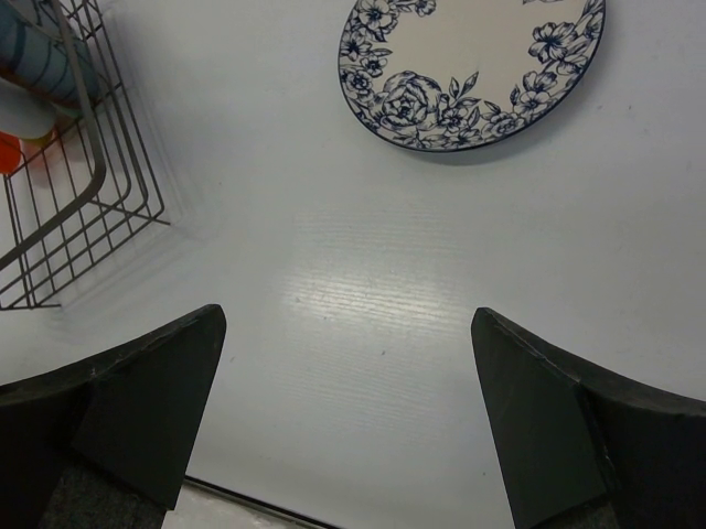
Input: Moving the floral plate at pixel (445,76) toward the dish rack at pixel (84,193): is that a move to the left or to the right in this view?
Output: Left
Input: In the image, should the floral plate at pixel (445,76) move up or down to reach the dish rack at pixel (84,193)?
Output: Down
